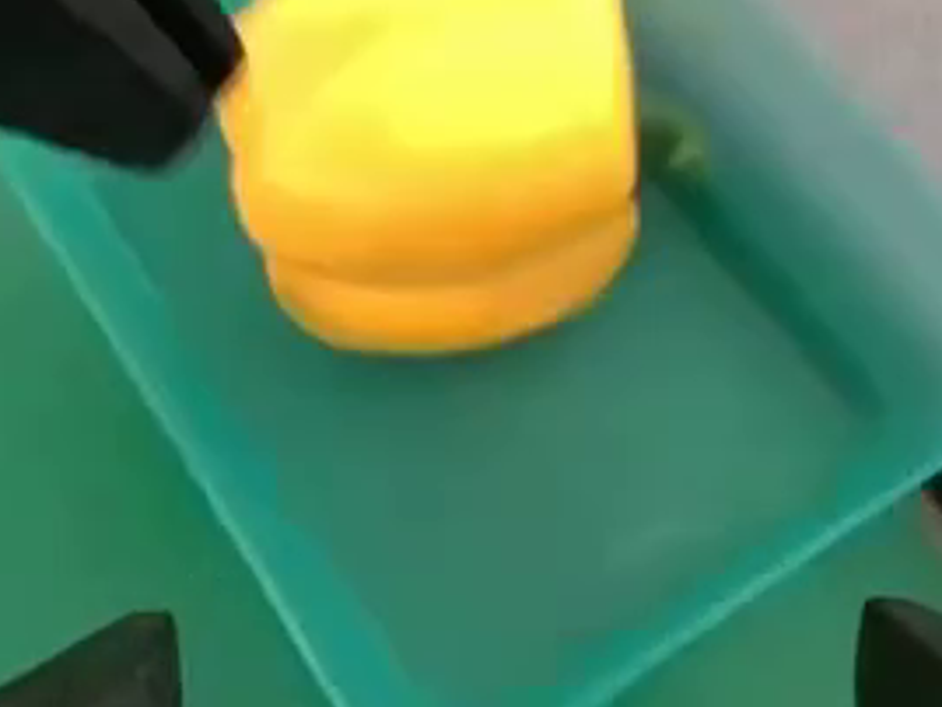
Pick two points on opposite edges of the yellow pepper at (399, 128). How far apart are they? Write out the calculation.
Actual size: about 7.4 cm
Edge pixels: (230, 152), (636, 96)
Apparent size = sqrt((636 - 230)^2 + (152 - 96)^2) = 410 px
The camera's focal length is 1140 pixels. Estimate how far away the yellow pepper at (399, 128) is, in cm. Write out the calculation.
Depth = focal length * actual size / apparent size = 1140 * 7.4 / 410 = 20.6 cm
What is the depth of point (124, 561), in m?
0.260
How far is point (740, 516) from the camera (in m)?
0.244
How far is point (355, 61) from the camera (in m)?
0.198
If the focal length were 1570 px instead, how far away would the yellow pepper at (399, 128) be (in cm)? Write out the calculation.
Depth = focal length * actual size / apparent size = 1570 * 7.4 / 410 = 28.3 cm
